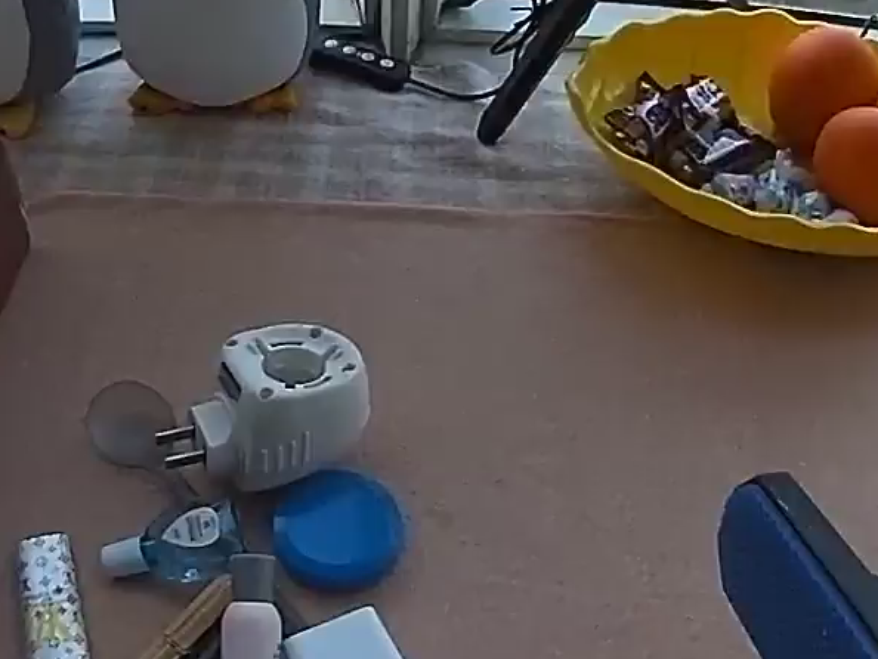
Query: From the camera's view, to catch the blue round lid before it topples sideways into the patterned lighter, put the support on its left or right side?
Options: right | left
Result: left
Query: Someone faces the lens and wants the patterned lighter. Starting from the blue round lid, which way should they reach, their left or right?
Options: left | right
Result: right
